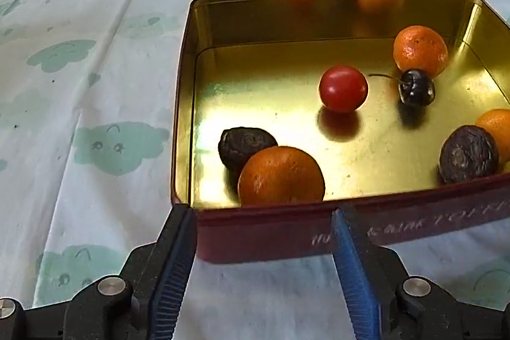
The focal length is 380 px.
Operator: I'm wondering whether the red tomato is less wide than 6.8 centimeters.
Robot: Yes.
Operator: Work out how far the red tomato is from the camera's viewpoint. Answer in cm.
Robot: 23 centimeters.
